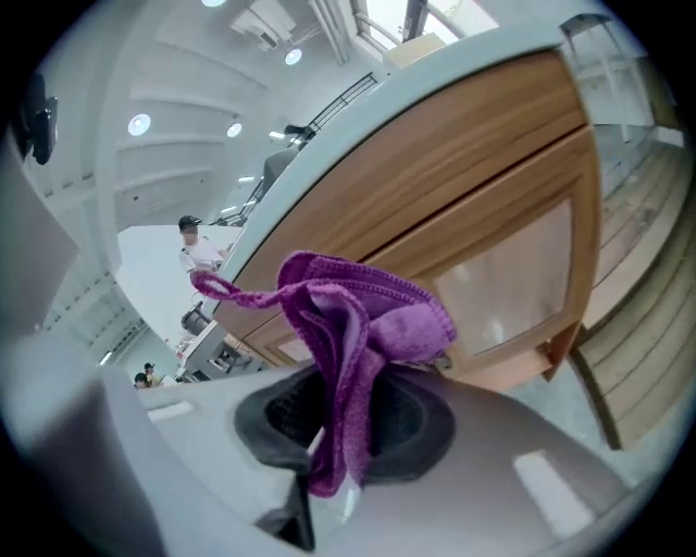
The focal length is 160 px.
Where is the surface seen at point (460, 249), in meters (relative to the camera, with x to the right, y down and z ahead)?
(0.103, -0.026, 0.135)

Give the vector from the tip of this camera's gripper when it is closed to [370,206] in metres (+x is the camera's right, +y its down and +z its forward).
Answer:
(0.024, -0.112, 0.023)

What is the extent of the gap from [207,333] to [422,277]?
3.391ft

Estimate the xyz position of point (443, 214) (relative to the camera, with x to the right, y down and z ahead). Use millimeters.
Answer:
(78, -52, 122)

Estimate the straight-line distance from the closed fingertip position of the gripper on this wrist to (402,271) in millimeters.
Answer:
97

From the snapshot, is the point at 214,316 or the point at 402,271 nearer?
the point at 402,271

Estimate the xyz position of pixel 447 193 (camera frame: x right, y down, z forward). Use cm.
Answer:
(7.9, -6.8, 11.2)

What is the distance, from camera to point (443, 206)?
0.391ft

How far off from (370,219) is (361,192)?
0.079 feet

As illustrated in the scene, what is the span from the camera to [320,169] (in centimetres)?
11.7

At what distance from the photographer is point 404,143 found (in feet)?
0.32

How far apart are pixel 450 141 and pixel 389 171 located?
0.05 m

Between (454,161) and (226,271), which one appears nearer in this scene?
(454,161)

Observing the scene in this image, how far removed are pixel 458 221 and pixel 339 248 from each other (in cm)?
11.0

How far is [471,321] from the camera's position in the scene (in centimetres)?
18.0

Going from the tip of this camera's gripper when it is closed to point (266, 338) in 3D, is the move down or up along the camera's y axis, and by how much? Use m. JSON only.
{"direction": "down", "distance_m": 0.057}

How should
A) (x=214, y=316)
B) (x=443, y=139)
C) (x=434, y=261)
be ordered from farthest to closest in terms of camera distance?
1. (x=214, y=316)
2. (x=434, y=261)
3. (x=443, y=139)

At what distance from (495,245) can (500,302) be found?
8.5cm

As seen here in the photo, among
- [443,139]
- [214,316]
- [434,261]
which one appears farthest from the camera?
[214,316]

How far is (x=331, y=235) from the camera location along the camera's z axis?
150 millimetres

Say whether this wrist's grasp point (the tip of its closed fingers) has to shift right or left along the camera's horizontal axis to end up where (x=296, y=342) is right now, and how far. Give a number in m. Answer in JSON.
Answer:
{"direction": "left", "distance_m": 0.082}

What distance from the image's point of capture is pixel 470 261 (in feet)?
0.46

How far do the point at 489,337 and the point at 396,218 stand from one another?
0.741 feet

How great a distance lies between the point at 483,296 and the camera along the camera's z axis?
0.523 ft

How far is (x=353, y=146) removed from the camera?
0.10 meters

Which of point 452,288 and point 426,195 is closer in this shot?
point 426,195

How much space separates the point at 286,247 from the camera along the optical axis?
16.5 cm
